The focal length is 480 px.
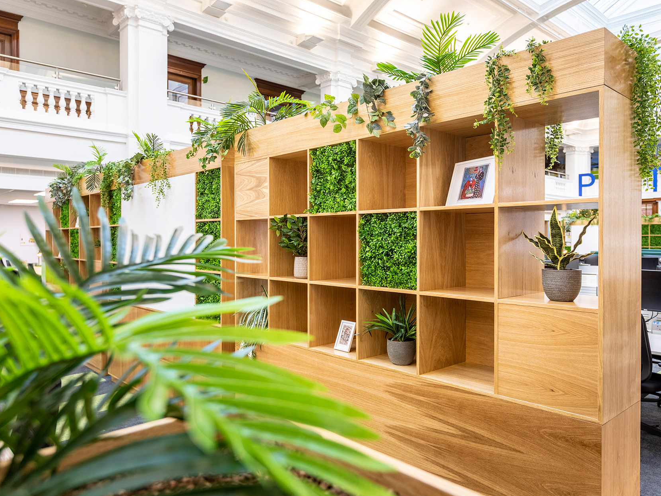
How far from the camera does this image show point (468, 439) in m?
2.31

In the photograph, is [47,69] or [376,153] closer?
[376,153]

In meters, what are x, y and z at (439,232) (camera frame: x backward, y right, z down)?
(-2.66, 0.61, -0.09)

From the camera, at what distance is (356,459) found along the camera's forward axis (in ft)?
1.55

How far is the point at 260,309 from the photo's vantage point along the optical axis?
369 cm

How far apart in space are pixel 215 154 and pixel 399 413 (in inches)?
96.1

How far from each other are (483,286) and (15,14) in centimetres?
996

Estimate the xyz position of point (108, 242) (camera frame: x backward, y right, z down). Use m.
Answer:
(-0.96, -0.44, -0.01)

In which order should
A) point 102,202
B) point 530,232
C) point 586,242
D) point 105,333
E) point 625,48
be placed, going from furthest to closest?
point 586,242, point 102,202, point 530,232, point 625,48, point 105,333

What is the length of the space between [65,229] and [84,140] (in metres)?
1.68

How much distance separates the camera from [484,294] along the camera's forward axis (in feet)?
7.74

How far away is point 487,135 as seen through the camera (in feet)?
8.77

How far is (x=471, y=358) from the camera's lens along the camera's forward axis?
2.83m

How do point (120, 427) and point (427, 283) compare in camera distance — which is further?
point (120, 427)

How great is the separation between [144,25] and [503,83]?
776cm

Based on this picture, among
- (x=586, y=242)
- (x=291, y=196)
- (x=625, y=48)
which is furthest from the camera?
(x=586, y=242)

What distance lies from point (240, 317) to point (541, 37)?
10.2m

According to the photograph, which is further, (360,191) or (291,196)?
(291,196)

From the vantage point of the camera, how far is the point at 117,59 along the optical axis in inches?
398

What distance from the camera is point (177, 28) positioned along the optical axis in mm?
8884

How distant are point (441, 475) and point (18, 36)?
10332mm

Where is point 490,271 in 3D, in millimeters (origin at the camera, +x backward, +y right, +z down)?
(-2719, 922, 135)

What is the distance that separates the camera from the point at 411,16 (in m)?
10.2
